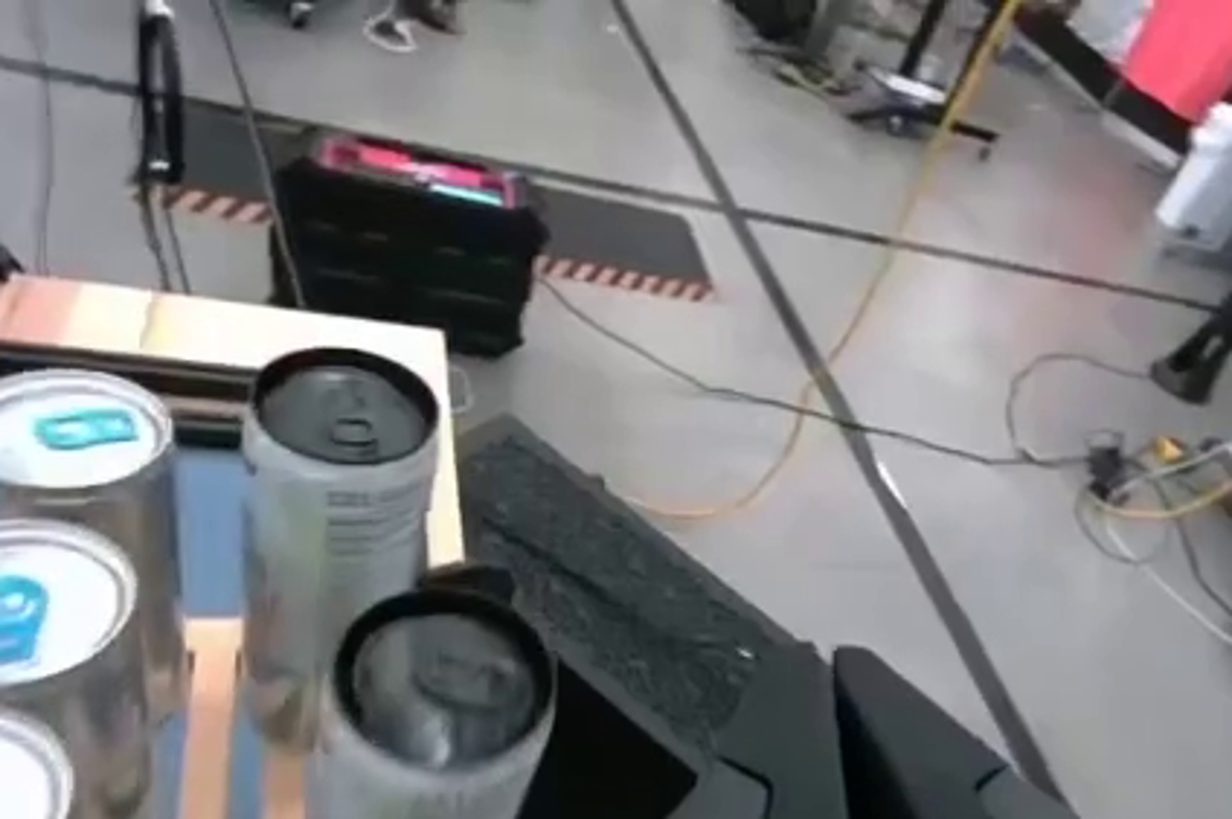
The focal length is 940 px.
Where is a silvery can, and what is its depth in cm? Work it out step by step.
Location: (341, 445)
Edges: (245, 548), (425, 548)
Size in the image = 425 - 245 = 180 px
True size ~ 5.6 cm
Distance = focal length * true size / size in the image = 940 * 5.6 / 180 = 29.2 cm
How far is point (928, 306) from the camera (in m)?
3.238
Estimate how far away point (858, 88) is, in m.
4.278
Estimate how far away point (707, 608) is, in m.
1.068
